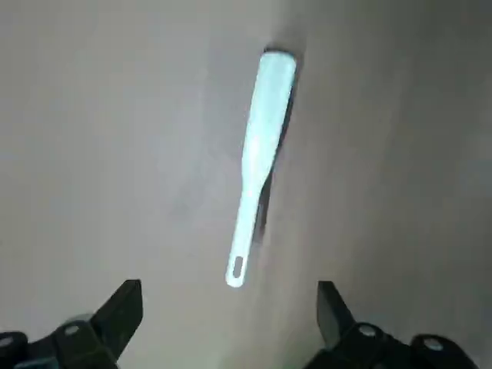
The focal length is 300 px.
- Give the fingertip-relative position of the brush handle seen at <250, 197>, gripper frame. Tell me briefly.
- 0.3 inches to the right, 0.5 inches up and 8.5 inches forward to get there.
